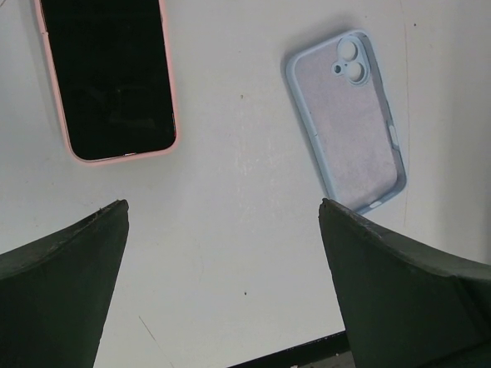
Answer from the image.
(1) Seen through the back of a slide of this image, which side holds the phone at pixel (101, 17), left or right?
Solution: Right.
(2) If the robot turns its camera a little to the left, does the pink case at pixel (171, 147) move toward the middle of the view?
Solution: Yes.
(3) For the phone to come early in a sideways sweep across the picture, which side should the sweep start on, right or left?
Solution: Left.
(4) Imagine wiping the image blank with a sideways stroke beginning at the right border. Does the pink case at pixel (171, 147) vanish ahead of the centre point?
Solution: No.
